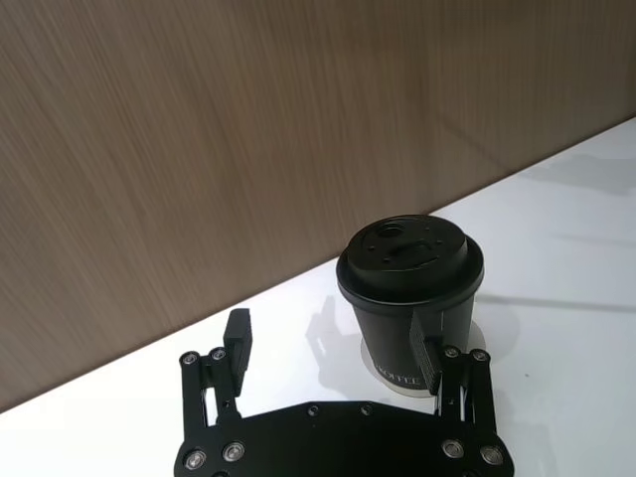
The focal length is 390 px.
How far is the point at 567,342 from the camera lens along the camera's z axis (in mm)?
278

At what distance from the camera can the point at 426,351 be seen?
157mm

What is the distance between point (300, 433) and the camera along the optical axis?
113 mm

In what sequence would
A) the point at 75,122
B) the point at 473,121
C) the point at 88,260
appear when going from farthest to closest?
1. the point at 473,121
2. the point at 88,260
3. the point at 75,122

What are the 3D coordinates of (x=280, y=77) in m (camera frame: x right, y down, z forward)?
(-0.032, -0.142, 0.338)

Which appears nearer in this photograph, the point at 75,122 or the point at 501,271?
the point at 75,122

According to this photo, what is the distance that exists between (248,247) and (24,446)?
0.784 ft

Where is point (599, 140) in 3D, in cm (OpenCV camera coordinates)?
(41.2, -14.5, 56.4)

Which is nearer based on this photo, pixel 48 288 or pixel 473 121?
pixel 48 288

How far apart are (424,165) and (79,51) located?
343 mm

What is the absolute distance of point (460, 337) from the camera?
0.239 m

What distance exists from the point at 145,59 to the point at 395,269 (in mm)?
240

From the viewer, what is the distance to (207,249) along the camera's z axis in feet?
1.208

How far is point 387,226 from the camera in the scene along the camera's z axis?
0.260m

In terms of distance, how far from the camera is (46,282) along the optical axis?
0.316 metres

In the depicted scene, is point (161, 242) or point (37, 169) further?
point (161, 242)

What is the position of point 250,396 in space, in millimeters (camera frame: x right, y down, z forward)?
(-51, 119, 299)

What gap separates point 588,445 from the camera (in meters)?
0.217

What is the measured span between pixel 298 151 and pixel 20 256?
24.5cm

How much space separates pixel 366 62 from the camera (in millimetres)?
368

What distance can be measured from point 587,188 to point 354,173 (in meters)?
0.283

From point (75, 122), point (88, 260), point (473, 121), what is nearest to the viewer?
point (75, 122)

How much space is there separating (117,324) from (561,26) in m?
0.588
